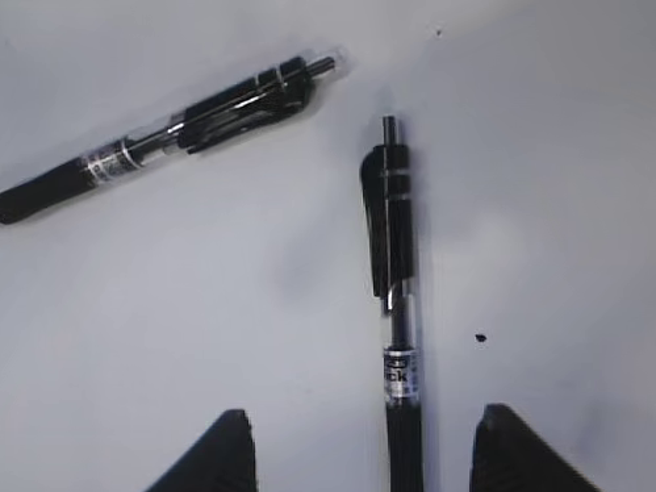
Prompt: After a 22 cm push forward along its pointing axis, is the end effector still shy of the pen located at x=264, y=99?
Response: No.

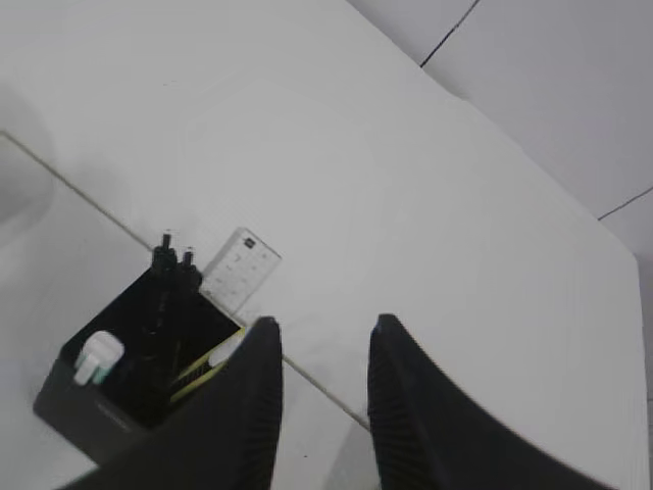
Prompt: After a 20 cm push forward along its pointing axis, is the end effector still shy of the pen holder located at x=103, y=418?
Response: No.

